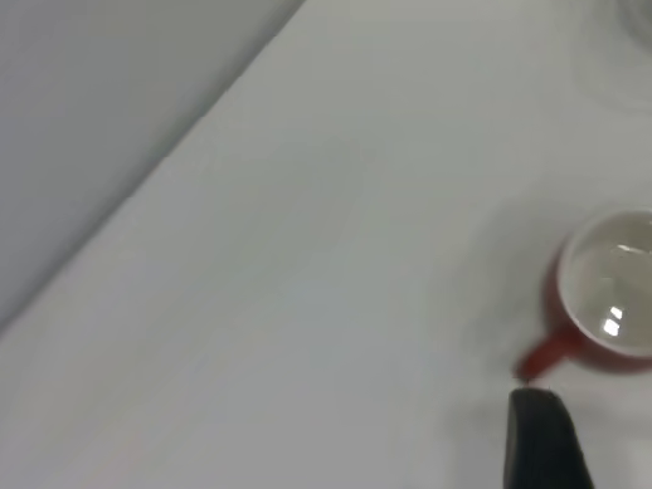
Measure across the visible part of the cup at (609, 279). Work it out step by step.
True size ≈ 9.9 cm
Edge pixels: (603, 213), (619, 370)
Size in pixels = √((619 - 603)² + (370 - 213)²) = 158 px
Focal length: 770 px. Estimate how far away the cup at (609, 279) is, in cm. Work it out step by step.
Depth = focal length · true size / size in pixels = 770 · 9.9 / 158 = 48.2 cm
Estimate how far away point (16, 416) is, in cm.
56.5
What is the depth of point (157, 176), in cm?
58.5
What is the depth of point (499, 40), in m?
0.557
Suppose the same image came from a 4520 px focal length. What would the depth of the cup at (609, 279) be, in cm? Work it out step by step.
Depth = focal length · true size / size in pixels = 4520 · 9.9 / 158 = 283.2 cm
